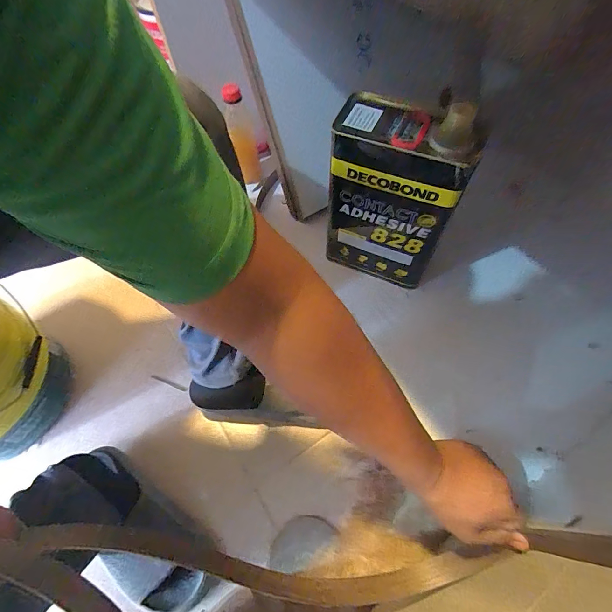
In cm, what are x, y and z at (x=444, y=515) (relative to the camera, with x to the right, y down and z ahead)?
(13.5, 20.4, 33.3)

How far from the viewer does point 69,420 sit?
643 mm

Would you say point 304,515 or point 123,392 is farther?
point 123,392

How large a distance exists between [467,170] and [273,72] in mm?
420

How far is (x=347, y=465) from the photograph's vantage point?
593mm

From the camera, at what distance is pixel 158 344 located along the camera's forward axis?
0.718 metres

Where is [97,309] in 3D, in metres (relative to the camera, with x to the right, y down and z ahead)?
(-0.466, 0.009, 0.764)

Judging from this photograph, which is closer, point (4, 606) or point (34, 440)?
point (4, 606)

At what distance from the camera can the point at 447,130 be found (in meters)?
0.396

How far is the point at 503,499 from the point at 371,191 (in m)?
0.368

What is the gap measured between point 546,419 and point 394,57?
0.584 meters

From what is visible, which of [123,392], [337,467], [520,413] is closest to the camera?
[520,413]

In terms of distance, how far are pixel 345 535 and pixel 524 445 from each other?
30.1 cm

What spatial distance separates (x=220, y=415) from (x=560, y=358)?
0.563 m

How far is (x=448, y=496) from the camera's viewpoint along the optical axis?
335mm

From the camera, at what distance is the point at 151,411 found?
0.649 m

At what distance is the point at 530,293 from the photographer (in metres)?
0.551

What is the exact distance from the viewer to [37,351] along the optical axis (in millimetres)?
562

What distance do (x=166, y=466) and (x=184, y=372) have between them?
17.1cm

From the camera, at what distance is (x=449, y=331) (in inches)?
21.31

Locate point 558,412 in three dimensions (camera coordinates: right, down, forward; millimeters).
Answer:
(342, 145, 464)

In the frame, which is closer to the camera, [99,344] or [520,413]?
[520,413]

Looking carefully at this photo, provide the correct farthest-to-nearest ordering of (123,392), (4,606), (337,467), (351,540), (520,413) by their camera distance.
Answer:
1. (123,392)
2. (337,467)
3. (351,540)
4. (520,413)
5. (4,606)
